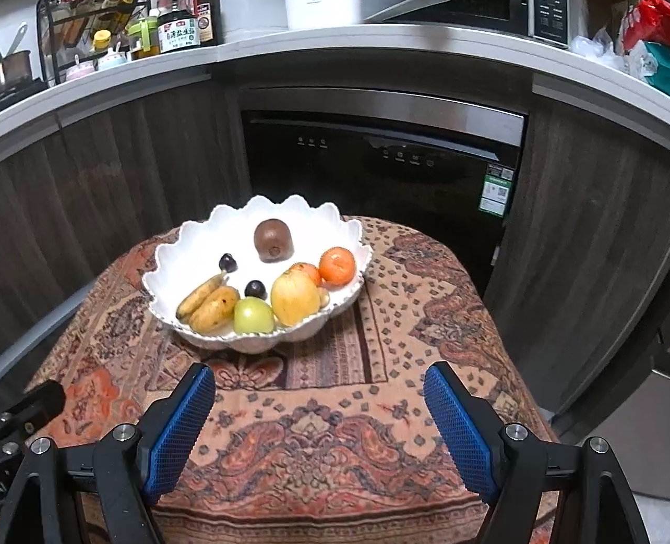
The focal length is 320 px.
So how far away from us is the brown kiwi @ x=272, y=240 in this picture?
0.441 m
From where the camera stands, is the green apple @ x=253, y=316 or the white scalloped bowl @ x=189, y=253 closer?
the green apple
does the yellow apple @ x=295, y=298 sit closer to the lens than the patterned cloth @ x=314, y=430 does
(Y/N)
N
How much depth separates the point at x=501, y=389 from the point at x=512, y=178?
0.150 m
